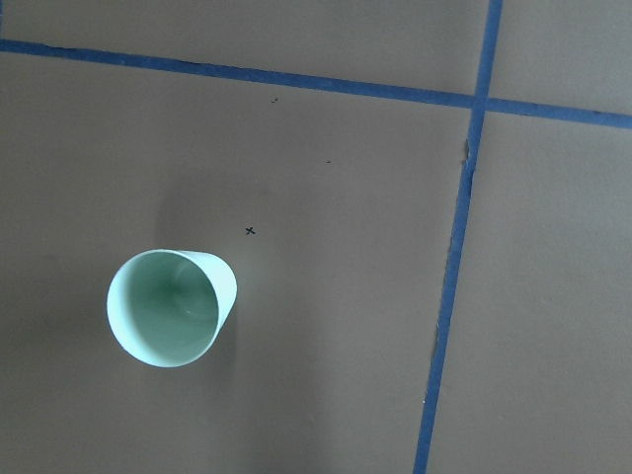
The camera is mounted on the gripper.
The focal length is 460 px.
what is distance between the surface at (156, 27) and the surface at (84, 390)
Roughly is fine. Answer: Just about 12 inches.
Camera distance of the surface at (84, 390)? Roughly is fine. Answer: Maybe 15 inches.
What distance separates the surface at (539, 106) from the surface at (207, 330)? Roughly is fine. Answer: It comes to 12 inches.
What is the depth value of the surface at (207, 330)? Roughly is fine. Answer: Around 14 inches.
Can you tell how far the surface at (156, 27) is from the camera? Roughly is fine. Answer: Close to 14 inches.
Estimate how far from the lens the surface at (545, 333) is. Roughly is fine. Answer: It's about 14 inches away.
